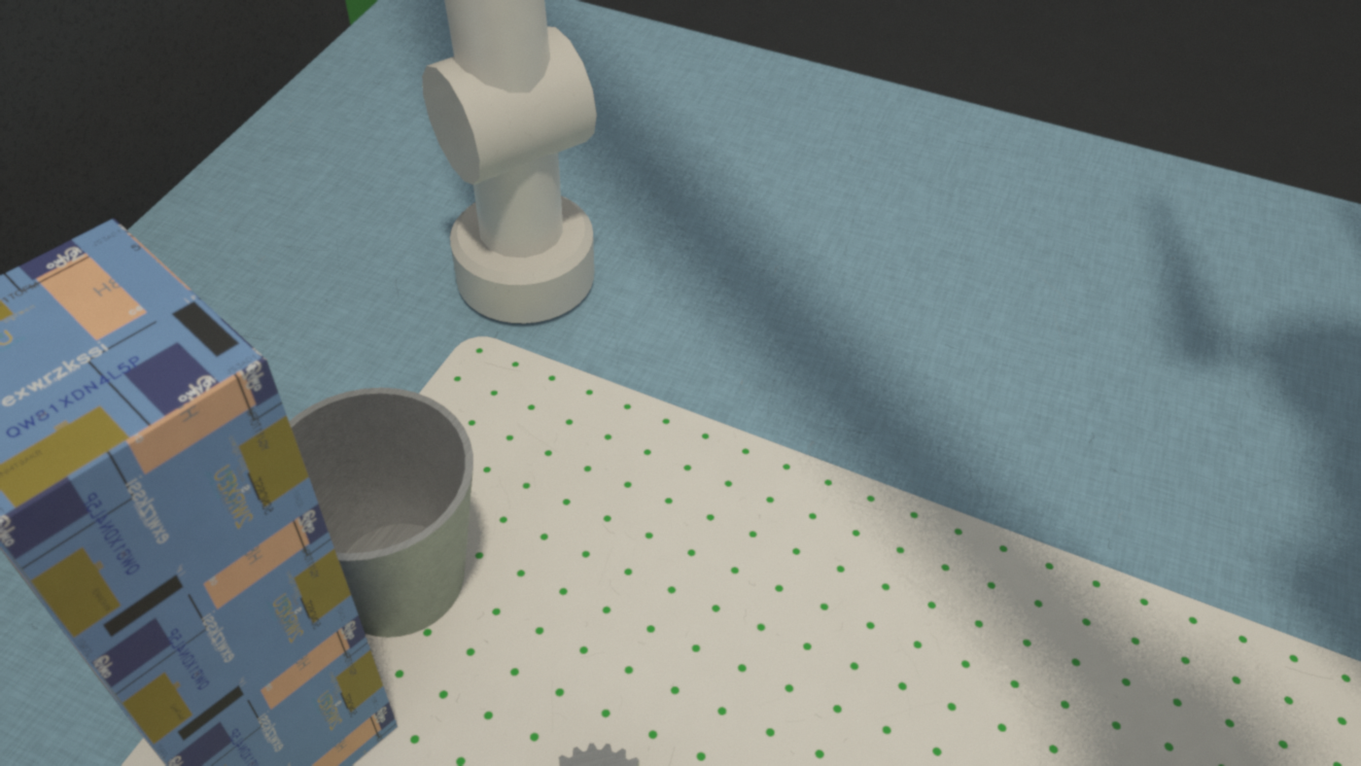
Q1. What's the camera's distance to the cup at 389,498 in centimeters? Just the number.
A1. 50.0

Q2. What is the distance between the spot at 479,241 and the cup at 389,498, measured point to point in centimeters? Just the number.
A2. 15.1

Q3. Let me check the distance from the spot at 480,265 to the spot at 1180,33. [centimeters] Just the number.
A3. 234.0

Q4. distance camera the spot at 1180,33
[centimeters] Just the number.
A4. 249.0

